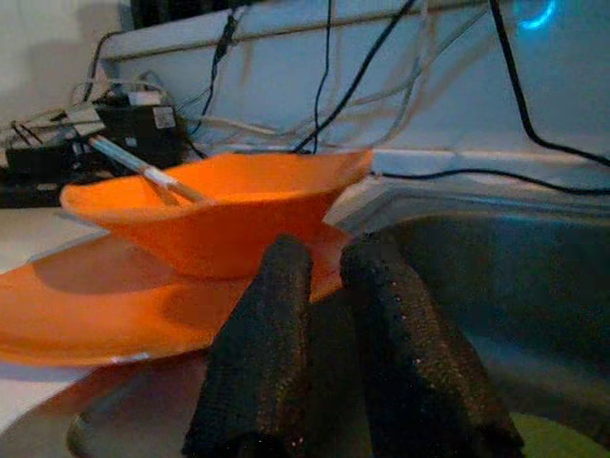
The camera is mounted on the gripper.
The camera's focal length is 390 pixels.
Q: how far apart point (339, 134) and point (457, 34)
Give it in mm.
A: 189 millimeters
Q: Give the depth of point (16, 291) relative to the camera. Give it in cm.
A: 23.1 centimeters
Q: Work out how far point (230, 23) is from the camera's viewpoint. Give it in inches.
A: 21.6 inches
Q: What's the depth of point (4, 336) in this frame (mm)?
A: 183 millimeters
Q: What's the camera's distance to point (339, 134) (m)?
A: 0.539 meters
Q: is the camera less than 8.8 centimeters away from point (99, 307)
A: nope
